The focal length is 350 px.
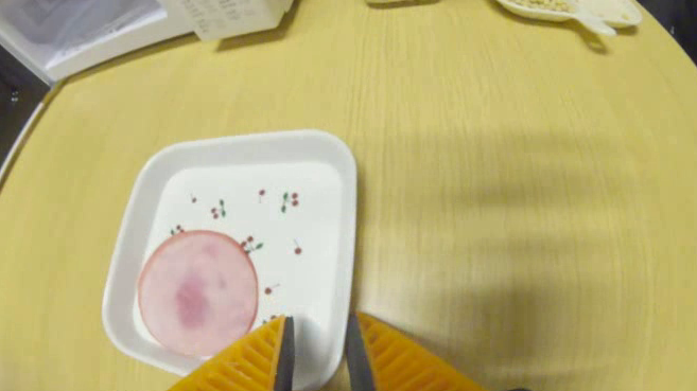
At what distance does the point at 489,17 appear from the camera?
0.754ft

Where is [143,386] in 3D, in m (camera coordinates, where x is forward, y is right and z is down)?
(0.147, -0.119, 0.135)

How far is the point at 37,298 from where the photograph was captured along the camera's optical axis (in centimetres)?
18.7

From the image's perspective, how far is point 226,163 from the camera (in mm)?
200

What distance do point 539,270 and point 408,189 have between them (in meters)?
0.085

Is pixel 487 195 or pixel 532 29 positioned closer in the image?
pixel 487 195

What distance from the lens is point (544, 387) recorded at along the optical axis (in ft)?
0.389

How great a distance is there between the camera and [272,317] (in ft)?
0.511

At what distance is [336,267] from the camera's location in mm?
156

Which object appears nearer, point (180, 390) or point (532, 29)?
point (180, 390)

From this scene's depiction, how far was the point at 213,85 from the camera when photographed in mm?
251

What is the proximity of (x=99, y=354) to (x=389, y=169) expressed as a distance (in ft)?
0.776

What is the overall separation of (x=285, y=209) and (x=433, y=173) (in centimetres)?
8.3

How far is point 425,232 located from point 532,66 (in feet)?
0.521

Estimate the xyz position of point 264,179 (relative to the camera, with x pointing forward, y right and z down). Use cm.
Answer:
(19.2, -4.9, -1.0)

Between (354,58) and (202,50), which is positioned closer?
(354,58)

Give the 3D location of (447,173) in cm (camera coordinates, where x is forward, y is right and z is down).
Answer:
(17.8, 5.4, -1.3)

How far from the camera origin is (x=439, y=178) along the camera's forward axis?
0.584ft

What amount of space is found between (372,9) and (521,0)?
0.135m

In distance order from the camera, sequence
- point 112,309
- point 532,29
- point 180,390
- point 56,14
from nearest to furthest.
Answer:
point 180,390
point 112,309
point 532,29
point 56,14

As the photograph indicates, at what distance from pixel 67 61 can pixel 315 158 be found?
0.395 metres

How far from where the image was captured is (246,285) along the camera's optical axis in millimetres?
163

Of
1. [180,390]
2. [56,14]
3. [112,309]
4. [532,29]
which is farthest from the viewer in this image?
[56,14]
